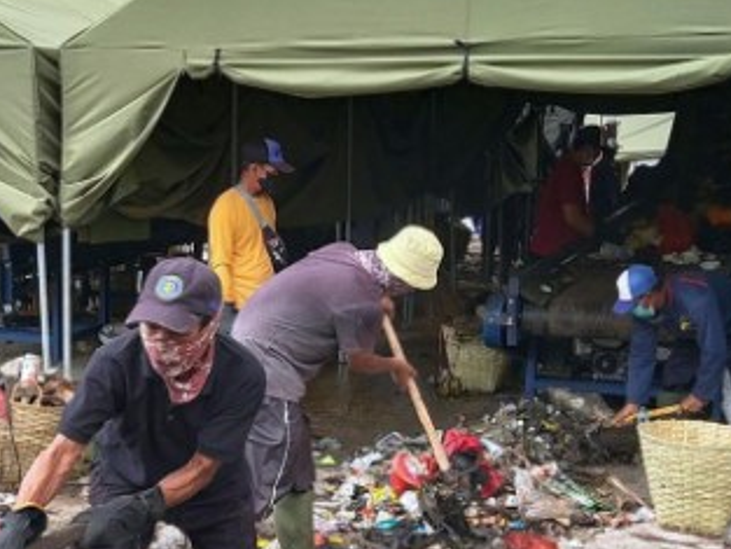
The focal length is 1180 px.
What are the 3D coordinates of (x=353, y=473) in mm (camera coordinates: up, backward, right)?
(-1153, -6812, -69)

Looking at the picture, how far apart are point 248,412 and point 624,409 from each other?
14.1ft

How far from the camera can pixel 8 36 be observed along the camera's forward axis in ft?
23.8

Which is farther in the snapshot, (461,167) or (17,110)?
(461,167)

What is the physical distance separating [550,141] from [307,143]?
530cm

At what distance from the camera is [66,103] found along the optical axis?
23.9 feet

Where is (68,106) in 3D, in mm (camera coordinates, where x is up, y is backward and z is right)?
(1043, -7278, -1843)

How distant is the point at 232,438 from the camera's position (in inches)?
143

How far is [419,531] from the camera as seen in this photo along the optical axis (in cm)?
583

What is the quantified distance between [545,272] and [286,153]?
2.65 metres

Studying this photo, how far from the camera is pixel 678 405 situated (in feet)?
23.4

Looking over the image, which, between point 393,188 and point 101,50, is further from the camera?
point 393,188

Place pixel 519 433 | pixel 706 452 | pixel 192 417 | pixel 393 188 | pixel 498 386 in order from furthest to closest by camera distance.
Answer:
pixel 393 188 > pixel 498 386 > pixel 519 433 > pixel 706 452 > pixel 192 417

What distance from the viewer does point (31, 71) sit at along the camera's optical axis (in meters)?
7.16

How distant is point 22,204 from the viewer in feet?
23.5

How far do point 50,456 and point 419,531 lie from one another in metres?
2.82

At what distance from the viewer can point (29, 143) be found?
717 centimetres

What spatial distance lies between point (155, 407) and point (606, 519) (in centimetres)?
340

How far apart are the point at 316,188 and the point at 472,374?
249 centimetres

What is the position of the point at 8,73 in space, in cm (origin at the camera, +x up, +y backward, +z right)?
(124, -722, -221)

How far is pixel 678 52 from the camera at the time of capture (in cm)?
645

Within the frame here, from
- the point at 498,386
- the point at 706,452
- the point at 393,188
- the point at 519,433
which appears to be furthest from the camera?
the point at 393,188

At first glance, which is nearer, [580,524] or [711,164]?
[580,524]
